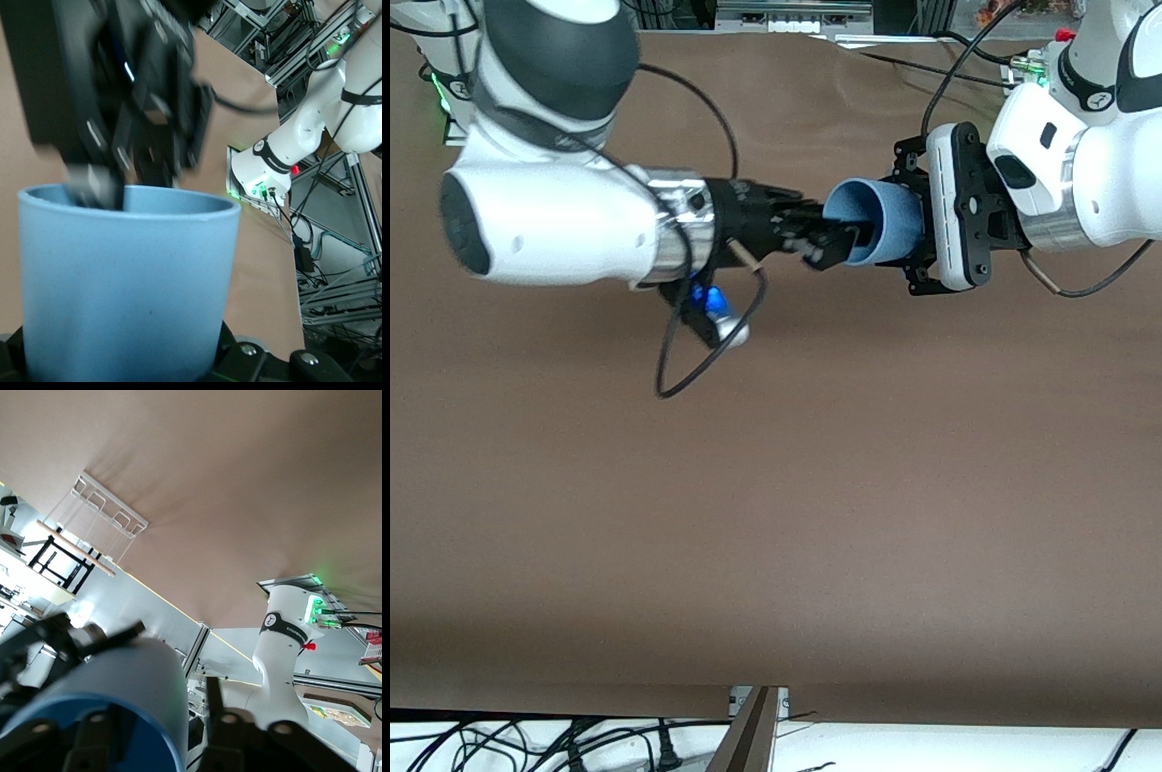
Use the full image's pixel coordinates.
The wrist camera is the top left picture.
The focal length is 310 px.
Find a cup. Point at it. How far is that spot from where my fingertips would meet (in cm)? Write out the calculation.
Where the fingertips would meet: pixel (129, 311), depth ≈ 16.4 cm
Cup: pixel (127, 290), depth ≈ 10.2 cm
Forward = object depth − fingertip depth = 10.2 − 16.4 = -6.2 cm
Right of the fingertips ≈ 0.3 cm
Down from the fingertips ≈ -3.0 cm
Total distance = √(forward² + right² + down²) = √((-6.2)² + 0.3² + (-3.0)²) = 6.9 cm
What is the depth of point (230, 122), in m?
1.153
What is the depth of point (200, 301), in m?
0.112
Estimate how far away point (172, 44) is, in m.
0.158
